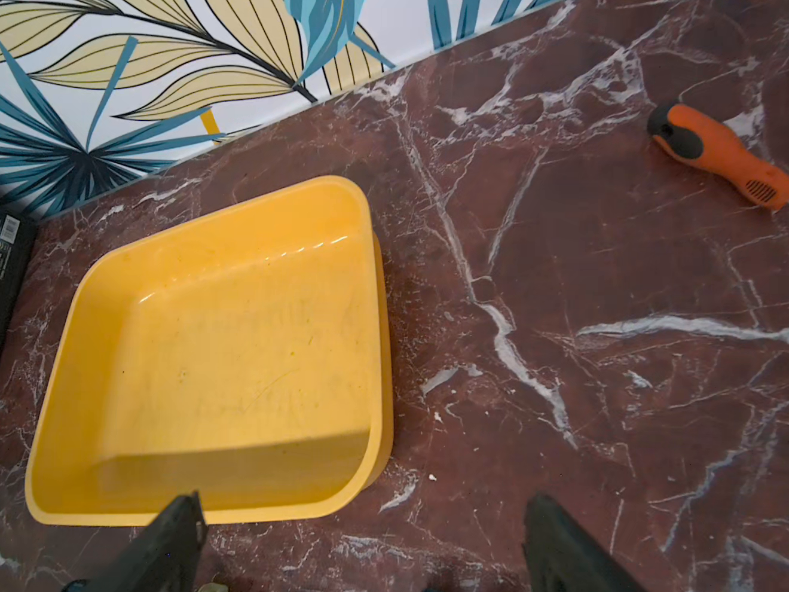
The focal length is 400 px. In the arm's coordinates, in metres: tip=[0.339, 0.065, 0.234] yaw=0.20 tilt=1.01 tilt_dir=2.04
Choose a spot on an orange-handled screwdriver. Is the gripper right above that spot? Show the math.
Orange-handled screwdriver: pixel (719, 158)
Where the gripper would land: (487, 515)
Error right in the image: about 0.188 m
Error up in the image: about 0.205 m
Image right, in the arm's axes = (cos(yaw), sin(yaw)) = (cos(0.20), sin(0.20)) = (0.980, 0.199)
Image up, in the arm's axes = (-sin(yaw), cos(yaw)) = (-0.199, 0.980)
Move = error right * image right + error up * image up = 0.188 * (0.980, 0.199) + 0.205 * (-0.199, 0.980) = (0.143, 0.238) m
New position = tip + move = (0.339, 0.065) + (0.143, 0.238) = (0.482, 0.303) m
Distance to move = sqrt(0.143^2 + 0.238^2) = 0.278 m
Lined up (within 0.02 m)? 0.278 >= 0.02, so no
